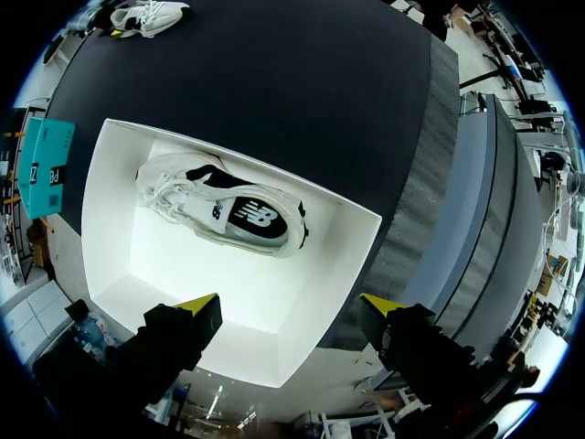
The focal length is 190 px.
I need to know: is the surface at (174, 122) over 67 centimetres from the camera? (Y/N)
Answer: N
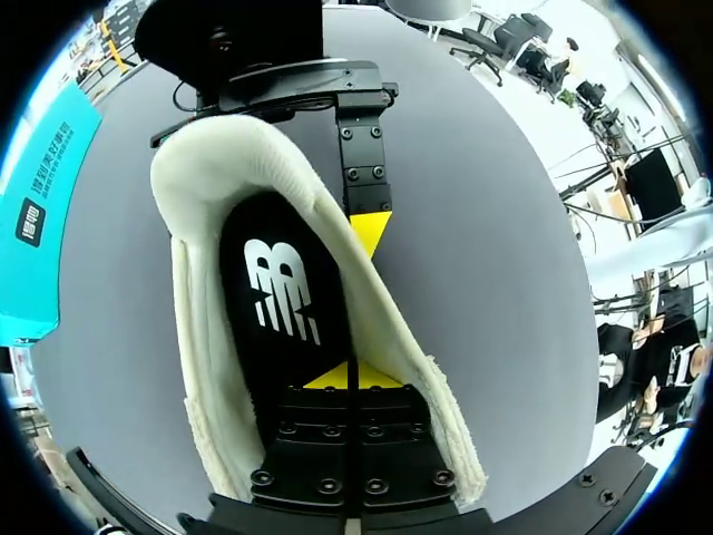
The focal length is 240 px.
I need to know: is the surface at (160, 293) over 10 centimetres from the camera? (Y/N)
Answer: Y
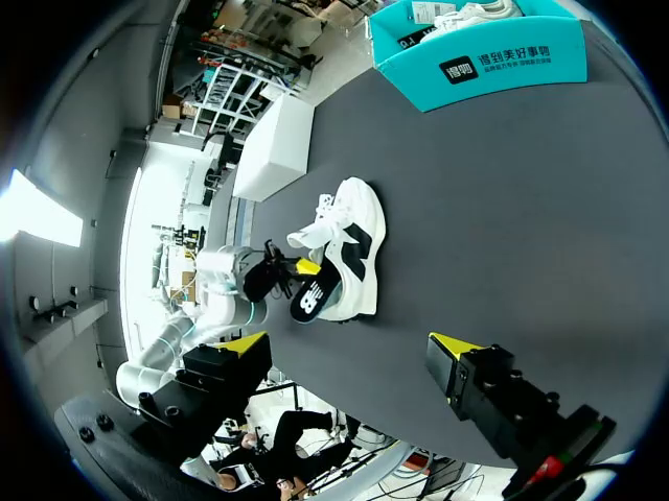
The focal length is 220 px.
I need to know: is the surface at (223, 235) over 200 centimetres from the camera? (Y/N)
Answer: N
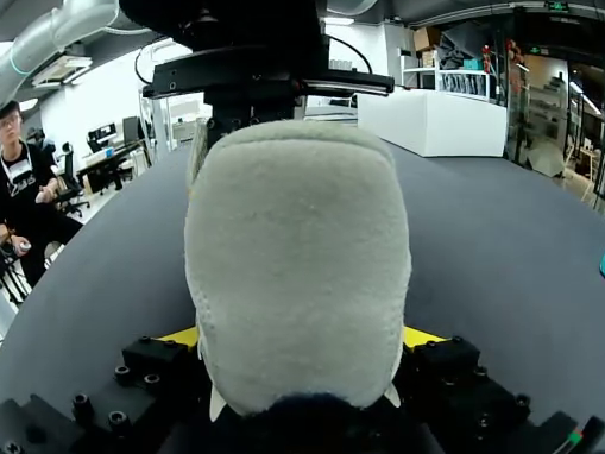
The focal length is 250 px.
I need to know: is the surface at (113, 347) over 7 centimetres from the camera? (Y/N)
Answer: Y
